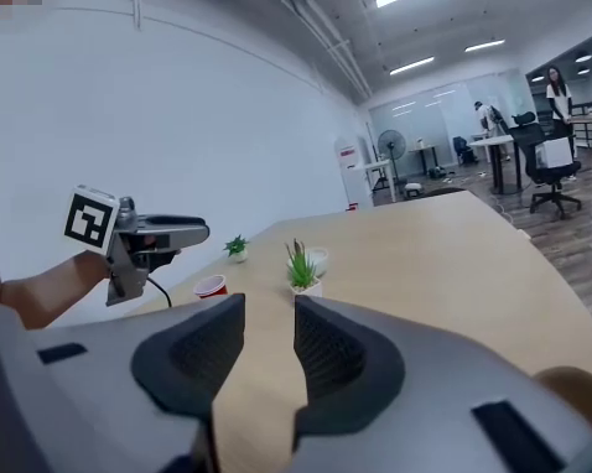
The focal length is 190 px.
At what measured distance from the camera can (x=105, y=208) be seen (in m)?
0.145

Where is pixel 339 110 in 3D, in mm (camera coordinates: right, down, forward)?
(896, -2333, 3025)

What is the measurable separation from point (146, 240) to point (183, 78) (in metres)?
1.030

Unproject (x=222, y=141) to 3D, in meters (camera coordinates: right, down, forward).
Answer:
(-0.400, -0.515, 0.882)

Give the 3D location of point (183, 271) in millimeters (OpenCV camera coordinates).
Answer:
(-452, 158, 686)

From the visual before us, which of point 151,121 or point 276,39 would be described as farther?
point 276,39

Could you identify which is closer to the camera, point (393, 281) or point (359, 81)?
point (393, 281)

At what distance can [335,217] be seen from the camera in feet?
3.001

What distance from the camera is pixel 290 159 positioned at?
144.3cm

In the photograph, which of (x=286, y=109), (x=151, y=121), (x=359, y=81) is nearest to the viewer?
(x=151, y=121)

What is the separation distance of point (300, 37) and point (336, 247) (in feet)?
11.991

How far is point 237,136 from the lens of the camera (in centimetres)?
97.4

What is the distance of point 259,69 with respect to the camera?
1.188 meters

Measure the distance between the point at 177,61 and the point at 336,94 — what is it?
11.252ft

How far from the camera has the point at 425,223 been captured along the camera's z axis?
53.9 cm

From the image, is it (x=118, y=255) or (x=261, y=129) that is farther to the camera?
(x=261, y=129)

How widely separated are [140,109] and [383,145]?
510.7cm

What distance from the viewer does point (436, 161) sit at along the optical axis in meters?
4.175

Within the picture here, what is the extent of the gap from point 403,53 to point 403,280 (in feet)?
19.936

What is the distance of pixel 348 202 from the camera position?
2632 mm

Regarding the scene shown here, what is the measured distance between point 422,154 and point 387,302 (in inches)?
219.45

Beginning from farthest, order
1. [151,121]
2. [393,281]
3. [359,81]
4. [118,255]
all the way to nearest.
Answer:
1. [359,81]
2. [151,121]
3. [393,281]
4. [118,255]

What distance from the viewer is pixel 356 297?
35.9cm
